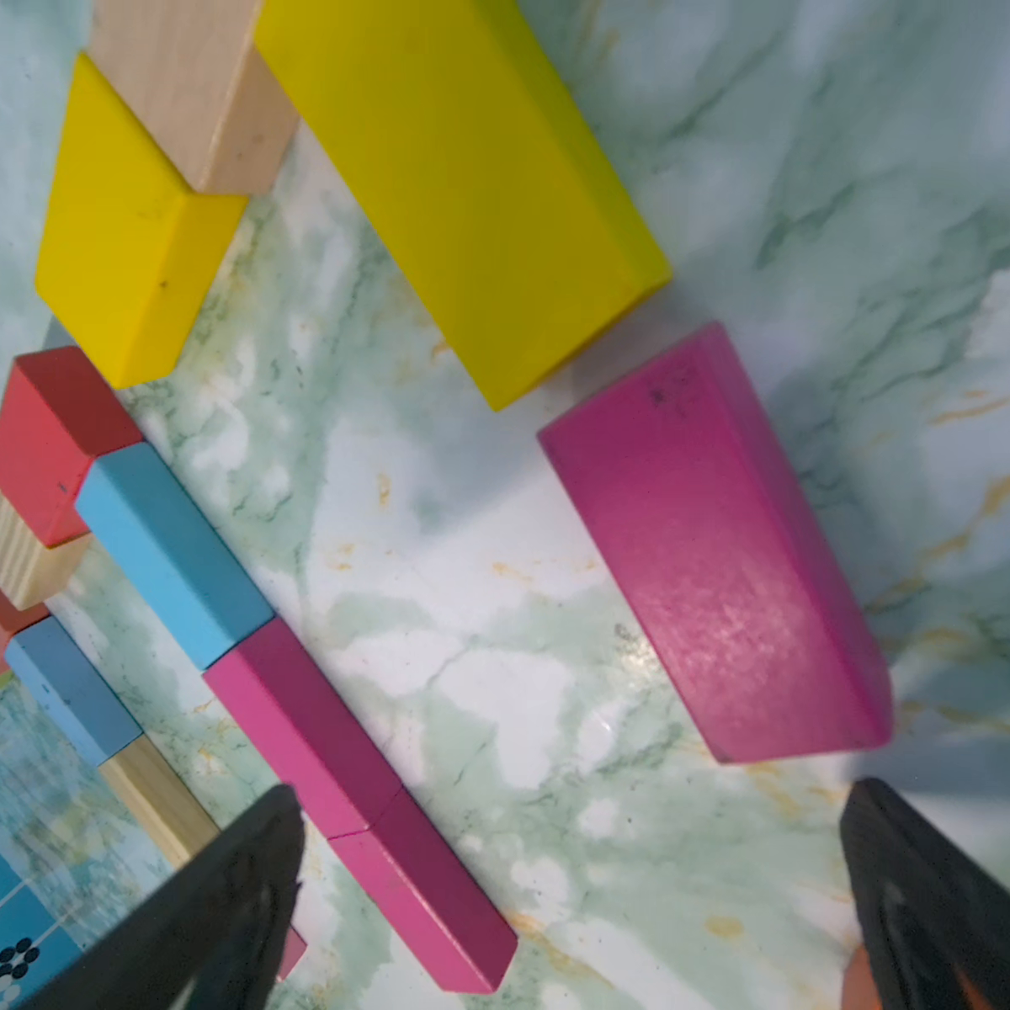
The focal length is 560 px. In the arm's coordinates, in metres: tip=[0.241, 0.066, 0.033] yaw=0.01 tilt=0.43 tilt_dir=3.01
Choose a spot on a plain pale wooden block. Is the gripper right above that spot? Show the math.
Plain pale wooden block: at (176, 57)
Going straight down, the gripper lands at: (616, 701)
Gap right in the picture ≈ -0.071 m
Gap up in the picture ≈ 0.108 m
Picture right, in the arm's axes = (cos(yaw), sin(yaw)) = (cos(0.01), sin(0.01)) = (1.000, 0.010)
Picture up, in the arm's axes = (-sin(yaw), cos(yaw)) = (-0.010, 1.000)
Move = gap right × picture right + gap up × picture up = -0.071 × (1.000, 0.010) + 0.108 × (-0.010, 1.000) = (-0.072, 0.107) m
Target = tip + move = (0.241, 0.066) + (-0.072, 0.107) = (0.169, 0.173) m
Length of the move = √((-0.072)² + 0.107²) = 0.129 m
Lined up (within 0.02 m)? 0.129 ≥ 0.02, so no
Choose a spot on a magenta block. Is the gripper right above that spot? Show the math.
Magenta block: at (401, 860)
Going straight down, the gripper lands at: (616, 701)
Gap right in the picture ≈ -0.058 m
Gap up in the picture ≈ -0.066 m
Picture right, in the arm's axes = (cos(yaw), sin(yaw)) = (cos(0.01), sin(0.01)) = (1.000, 0.010)
Picture up, in the arm's axes = (-sin(yaw), cos(yaw)) = (-0.010, 1.000)
Move = gap right × picture right + gap up × picture up = -0.058 × (1.000, 0.010) + (-0.066) × (-0.010, 1.000) = (-0.057, -0.067) m
Target = tip + move = (0.241, 0.066) + (-0.057, -0.067) = (0.184, -0.001) m
Length of the move = √((-0.057)² + (-0.067)²) = 0.088 m
Lined up (within 0.02 m)? 0.088 ≥ 0.02, so no
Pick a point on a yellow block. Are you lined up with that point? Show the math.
Yellow block: at (136, 236)
Going straight down, the gripper lands at: (616, 701)
Gap right in the picture ≈ -0.093 m
Gap up in the picture ≈ 0.084 m
Picture right, in the arm's axes = (cos(yaw), sin(yaw)) = (cos(0.01), sin(0.01)) = (1.000, 0.010)
Picture up, in the arm's axes = (-sin(yaw), cos(yaw)) = (-0.010, 1.000)
Move = gap right × picture right + gap up × picture up = -0.093 × (1.000, 0.010) + 0.084 × (-0.010, 1.000) = (-0.094, 0.083) m
Target = tip + move = (0.241, 0.066) + (-0.094, 0.083) = (0.147, 0.149) m
Length of the move = √((-0.094)² + 0.083²) = 0.125 m
Lined up (within 0.02 m)? 0.125 ≥ 0.02, so no
